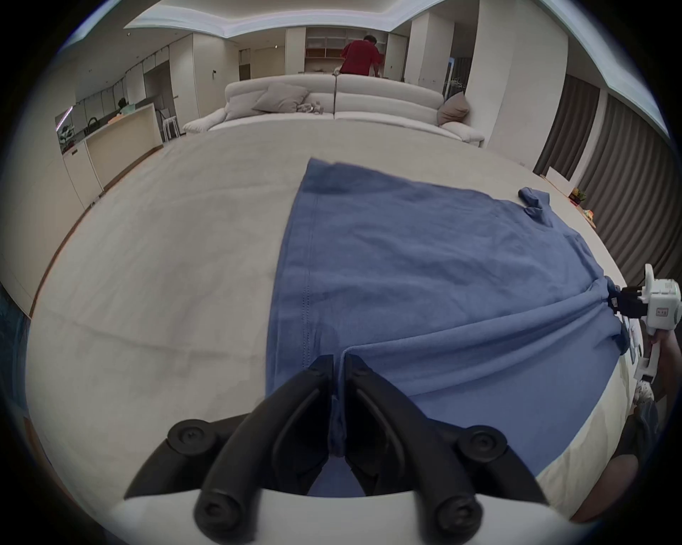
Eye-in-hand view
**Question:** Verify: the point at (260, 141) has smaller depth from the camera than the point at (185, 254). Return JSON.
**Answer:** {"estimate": false}

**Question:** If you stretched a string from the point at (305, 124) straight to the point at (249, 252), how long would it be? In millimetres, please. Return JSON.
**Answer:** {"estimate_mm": 559}

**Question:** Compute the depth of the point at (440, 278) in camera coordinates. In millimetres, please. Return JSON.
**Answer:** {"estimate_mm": 184}

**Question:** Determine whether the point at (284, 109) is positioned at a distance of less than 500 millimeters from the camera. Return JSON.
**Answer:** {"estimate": false}

